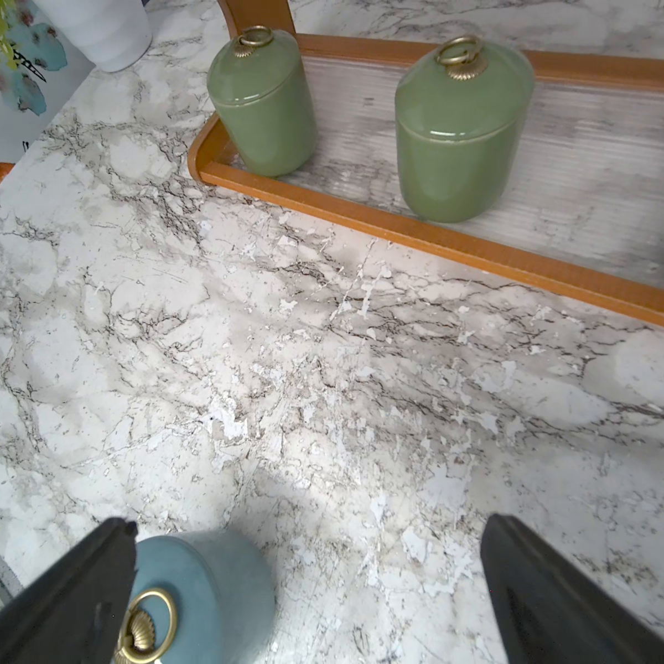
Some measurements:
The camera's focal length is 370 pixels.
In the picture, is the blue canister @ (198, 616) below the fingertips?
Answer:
Yes.
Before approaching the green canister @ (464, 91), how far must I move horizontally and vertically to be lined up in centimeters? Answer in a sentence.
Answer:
Move 8.2 centimeters to the right and 10.6 centimeters up to align with the green canister @ (464, 91).
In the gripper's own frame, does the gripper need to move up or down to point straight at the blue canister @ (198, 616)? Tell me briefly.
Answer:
Move down.
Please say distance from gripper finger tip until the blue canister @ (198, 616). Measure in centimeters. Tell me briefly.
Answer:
Close to 10.4 centimeters.
